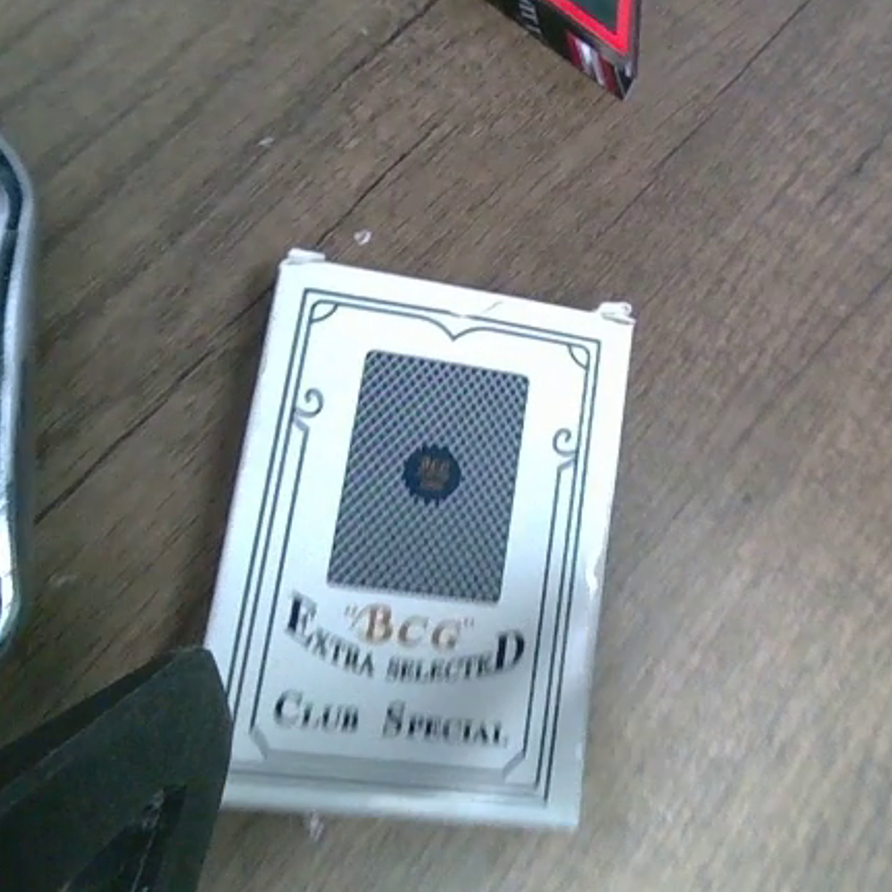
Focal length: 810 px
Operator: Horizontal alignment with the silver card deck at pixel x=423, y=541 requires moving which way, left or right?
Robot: left
